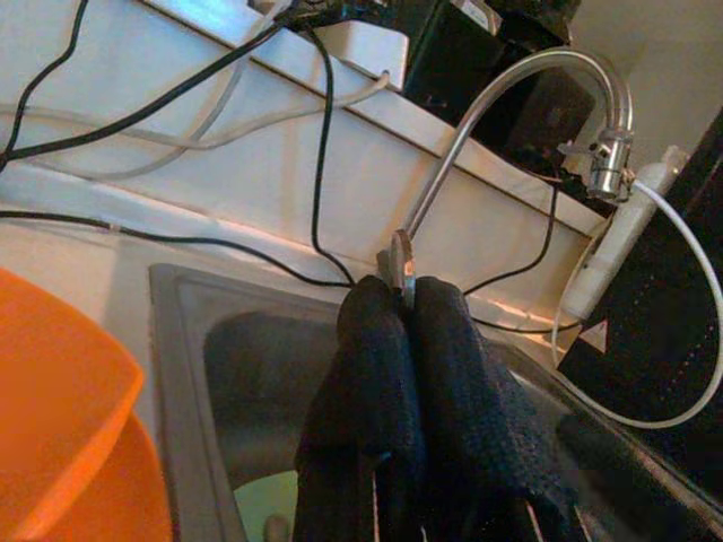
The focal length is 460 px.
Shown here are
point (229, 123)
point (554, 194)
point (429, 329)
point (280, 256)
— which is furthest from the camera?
point (554, 194)

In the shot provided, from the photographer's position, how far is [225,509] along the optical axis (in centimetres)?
22.2

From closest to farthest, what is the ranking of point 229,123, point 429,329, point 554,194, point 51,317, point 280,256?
1. point 429,329
2. point 51,317
3. point 229,123
4. point 280,256
5. point 554,194

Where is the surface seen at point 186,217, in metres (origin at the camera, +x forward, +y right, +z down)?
(0.474, -0.185, -0.065)

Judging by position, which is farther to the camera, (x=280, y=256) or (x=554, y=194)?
(x=554, y=194)

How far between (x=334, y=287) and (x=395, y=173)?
161 mm

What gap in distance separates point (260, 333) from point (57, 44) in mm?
298

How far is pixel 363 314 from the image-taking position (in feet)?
0.262

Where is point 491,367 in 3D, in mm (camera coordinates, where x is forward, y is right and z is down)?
(69, 20, 14)

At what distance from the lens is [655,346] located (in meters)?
0.567

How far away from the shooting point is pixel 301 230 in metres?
0.543

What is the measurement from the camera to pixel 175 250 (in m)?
0.462

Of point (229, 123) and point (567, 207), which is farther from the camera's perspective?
point (567, 207)

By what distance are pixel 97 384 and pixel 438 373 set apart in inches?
6.27

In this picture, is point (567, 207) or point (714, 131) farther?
point (567, 207)

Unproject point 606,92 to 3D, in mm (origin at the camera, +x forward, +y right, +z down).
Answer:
(397, 216, -167)

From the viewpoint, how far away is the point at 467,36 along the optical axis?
60.6cm

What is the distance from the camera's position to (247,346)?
1.440ft

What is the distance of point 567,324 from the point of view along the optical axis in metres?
0.706

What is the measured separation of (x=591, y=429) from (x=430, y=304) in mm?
579

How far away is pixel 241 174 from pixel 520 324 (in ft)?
1.782

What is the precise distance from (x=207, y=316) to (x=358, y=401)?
0.348m

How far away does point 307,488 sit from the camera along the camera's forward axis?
0.061m
